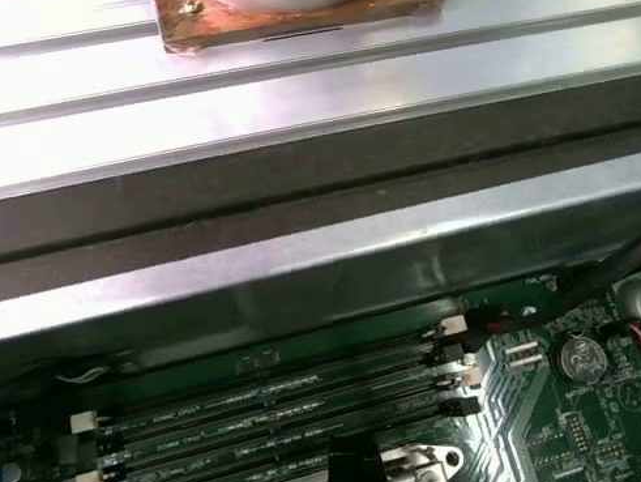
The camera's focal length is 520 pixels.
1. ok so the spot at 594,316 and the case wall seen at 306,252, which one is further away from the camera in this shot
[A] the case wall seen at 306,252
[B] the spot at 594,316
B
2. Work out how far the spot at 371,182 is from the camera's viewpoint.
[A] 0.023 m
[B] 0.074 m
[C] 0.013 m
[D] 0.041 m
B
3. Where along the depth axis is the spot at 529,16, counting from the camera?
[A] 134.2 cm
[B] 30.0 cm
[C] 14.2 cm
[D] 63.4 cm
B
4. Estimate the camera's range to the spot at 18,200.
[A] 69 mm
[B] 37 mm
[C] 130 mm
A
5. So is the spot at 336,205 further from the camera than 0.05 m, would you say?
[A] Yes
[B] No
A
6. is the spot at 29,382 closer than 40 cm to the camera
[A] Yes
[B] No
A
